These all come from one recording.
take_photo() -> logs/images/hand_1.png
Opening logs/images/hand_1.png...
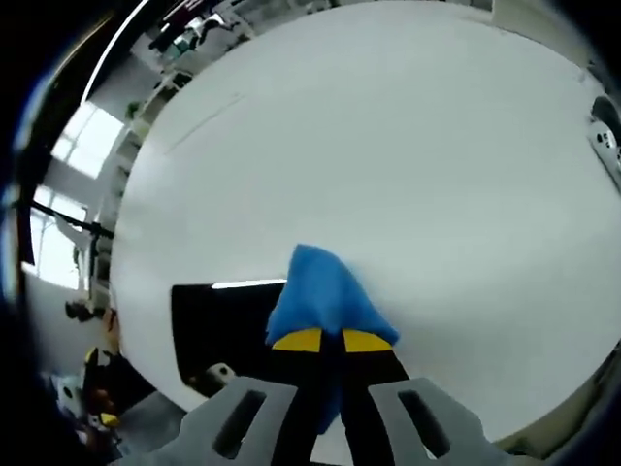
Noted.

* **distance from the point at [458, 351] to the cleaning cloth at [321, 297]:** 0.122 m.
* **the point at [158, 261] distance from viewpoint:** 0.281 m.
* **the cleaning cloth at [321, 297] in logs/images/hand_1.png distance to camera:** 0.114 m.
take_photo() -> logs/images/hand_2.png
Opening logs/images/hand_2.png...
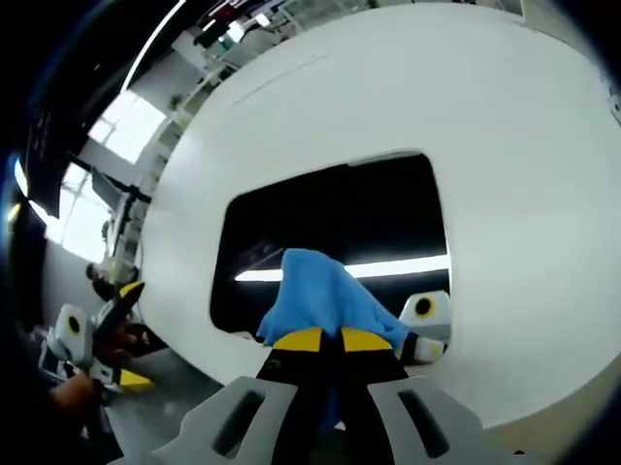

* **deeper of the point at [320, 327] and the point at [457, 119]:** The point at [457, 119].
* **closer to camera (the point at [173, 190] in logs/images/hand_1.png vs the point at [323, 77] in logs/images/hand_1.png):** The point at [323, 77] in logs/images/hand_1.png.
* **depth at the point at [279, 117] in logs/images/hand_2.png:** 0.275 m.
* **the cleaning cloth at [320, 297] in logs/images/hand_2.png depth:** 0.114 m.
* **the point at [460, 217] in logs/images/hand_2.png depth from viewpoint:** 0.120 m.
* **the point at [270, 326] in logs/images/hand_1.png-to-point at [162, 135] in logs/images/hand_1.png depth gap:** 0.363 m.
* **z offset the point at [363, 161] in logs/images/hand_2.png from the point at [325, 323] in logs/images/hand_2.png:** 0.061 m.
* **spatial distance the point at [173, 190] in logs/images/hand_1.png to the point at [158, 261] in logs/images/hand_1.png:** 0.139 m.
